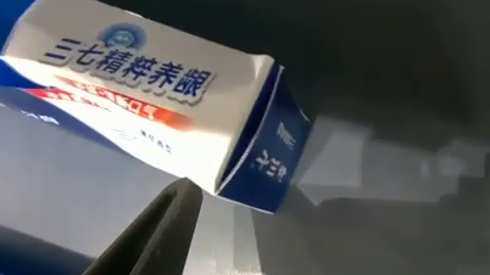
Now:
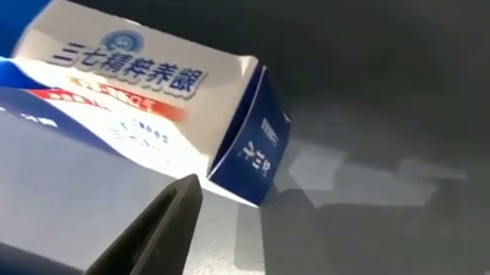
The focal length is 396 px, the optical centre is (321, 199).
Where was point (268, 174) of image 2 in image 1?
[284, 179]
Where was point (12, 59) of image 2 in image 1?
[2, 56]
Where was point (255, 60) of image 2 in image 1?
[270, 59]
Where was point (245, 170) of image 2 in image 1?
[259, 180]
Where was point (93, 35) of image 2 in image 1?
[89, 30]
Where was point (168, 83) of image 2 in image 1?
[172, 86]
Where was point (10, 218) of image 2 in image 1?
[15, 218]
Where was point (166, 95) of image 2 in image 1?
[169, 100]
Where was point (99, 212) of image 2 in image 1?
[105, 215]
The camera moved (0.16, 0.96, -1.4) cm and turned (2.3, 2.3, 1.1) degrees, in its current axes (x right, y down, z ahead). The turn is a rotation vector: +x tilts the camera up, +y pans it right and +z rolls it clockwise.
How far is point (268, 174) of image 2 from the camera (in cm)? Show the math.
In image 1: (284, 179)
Lens distortion: small
Corrected for the turn = (284, 179) rotated by (-2.3, -2.3, -1.1) degrees = (268, 196)
Disparity in y = 196 - 174 = 22 px
Pixels from centre = 196 - 199 = -3 px
Depth = (focal length * move down - pixels from centre * move ahead) / disparity = (396 * 0.96 - (-3) * (-1.4)) / 22 = (380.16 - 4.2) / 22 = 375.96 / 22 = 17.1 cm
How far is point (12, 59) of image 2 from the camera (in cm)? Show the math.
In image 1: (2, 56)
Lens distortion: small
Corrected for the turn = (2, 56) rotated by (-2.3, -2.3, -1.1) degrees = (-23, 76)
Disparity in x = -23 - 12 = -35 px
Pixels from centre = -23 - 321 = -344 px
Depth = (focal length * move right - pixels from centre * move ahead) / disparity = (396 * 0.16 - (-344) * (-1.4)) / (-35) = (63.36 - 481.6) / (-35) = -418.24 / (-35) = 11.9 cm
